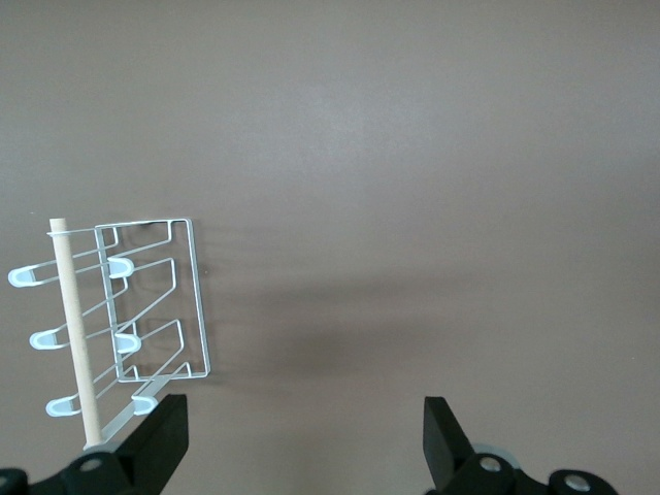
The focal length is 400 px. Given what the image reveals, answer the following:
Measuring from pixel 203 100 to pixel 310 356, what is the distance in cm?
37.5

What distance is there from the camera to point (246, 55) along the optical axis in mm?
509

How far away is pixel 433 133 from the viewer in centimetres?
51.8

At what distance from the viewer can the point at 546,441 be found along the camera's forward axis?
57.6 centimetres

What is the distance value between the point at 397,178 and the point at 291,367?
30.1 cm

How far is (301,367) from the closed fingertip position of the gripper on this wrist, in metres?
0.42

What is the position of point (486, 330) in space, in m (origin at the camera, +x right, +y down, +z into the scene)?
(0.213, 0.109, 0.554)

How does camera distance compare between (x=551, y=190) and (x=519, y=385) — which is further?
(x=519, y=385)

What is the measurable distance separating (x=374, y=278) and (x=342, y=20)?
0.34m

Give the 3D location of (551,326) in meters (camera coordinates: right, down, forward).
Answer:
(0.303, 0.103, 0.552)

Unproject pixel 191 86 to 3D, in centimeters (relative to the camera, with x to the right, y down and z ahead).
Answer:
(-18.5, -21.6, 51.6)

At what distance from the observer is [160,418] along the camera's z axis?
0.13 metres

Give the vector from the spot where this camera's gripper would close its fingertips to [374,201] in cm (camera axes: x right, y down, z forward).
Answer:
(6.6, -12.9, 36.8)

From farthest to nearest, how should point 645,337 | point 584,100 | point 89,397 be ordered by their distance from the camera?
point 645,337, point 584,100, point 89,397

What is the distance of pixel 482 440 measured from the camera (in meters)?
0.58

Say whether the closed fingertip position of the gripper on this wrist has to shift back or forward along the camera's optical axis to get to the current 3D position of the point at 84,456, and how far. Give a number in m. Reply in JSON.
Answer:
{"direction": "back", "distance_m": 0.058}

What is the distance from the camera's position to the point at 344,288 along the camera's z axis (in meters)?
0.55

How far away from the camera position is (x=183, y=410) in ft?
0.48

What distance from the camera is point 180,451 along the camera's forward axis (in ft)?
0.47

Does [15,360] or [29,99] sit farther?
[15,360]

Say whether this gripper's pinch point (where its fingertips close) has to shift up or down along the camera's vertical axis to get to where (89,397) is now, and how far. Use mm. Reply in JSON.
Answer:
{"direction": "down", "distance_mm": 86}

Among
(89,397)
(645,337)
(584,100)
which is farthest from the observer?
(645,337)

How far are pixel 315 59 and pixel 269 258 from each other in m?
0.27

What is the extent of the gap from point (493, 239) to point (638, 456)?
1.276 feet

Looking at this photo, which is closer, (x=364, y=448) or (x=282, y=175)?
(x=282, y=175)

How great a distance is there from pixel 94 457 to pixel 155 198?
0.48 metres

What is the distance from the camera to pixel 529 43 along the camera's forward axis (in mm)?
499
